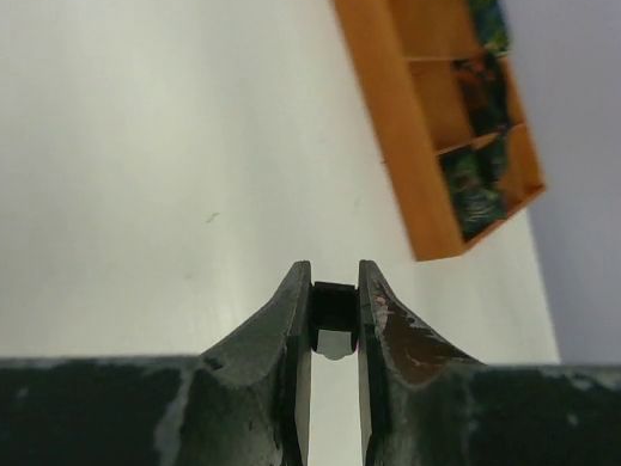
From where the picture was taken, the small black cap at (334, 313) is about 12.3 cm away.
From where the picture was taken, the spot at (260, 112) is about 32.4 cm away.
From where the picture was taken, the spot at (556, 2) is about 63.7 cm away.
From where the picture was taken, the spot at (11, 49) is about 22.4 cm away.
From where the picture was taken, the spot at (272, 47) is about 34.3 cm away.
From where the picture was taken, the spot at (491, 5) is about 52.1 cm away.
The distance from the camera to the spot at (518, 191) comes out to 50.8 cm.
